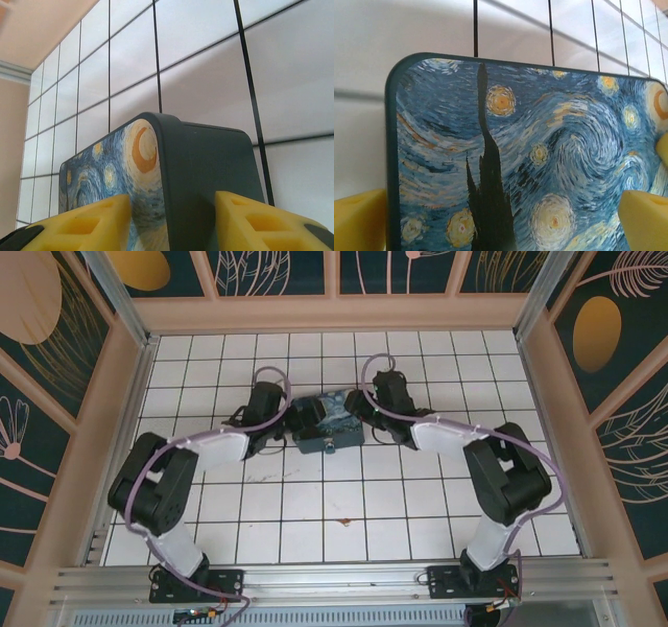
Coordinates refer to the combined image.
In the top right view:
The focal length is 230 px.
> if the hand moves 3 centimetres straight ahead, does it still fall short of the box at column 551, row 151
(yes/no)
No.
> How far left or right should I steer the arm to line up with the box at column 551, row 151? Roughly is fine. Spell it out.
Two centimetres to the right.
